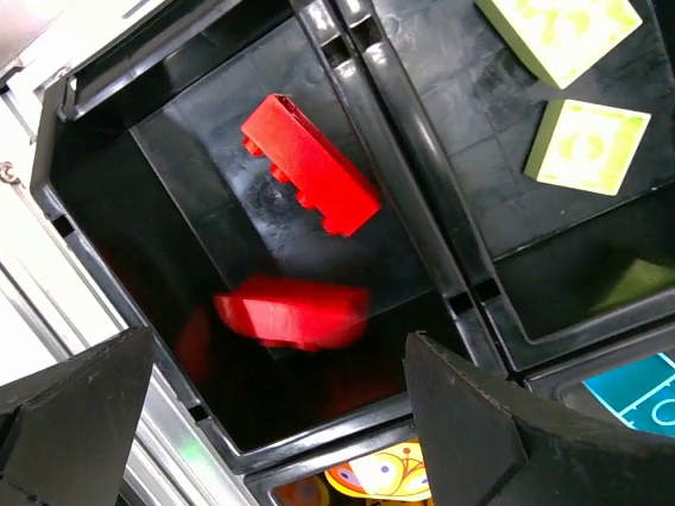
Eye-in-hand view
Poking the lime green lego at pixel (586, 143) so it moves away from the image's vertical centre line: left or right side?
left
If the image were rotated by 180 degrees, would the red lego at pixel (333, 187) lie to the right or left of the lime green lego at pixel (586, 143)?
right
